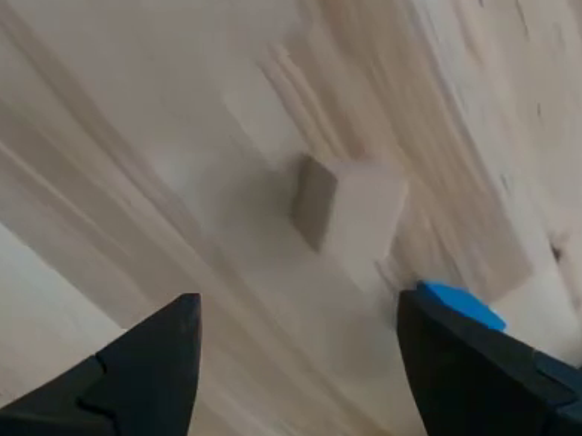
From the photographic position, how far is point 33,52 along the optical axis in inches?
5.91

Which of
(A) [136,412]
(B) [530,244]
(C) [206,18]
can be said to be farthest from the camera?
(B) [530,244]

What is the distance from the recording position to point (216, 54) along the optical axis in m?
0.168

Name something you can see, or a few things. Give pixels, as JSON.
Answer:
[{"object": "blue block", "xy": [462, 305]}]

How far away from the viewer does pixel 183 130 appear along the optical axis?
174 mm

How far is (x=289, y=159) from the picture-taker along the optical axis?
0.192m

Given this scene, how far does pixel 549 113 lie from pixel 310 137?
0.113 metres

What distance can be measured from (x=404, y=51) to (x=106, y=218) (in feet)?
0.427

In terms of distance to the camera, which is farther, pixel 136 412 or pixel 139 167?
pixel 139 167

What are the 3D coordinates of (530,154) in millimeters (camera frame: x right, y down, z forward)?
(109, -29, 228)

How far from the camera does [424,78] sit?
0.197m

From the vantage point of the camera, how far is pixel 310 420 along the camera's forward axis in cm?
24.9

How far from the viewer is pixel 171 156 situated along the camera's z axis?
17.7 cm

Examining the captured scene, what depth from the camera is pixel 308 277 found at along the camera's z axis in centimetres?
21.5

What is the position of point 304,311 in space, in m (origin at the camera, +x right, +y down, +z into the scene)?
(0.006, 0.043, 0.222)

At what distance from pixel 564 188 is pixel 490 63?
80 millimetres

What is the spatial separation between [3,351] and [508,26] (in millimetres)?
241

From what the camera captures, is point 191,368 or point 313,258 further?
point 313,258
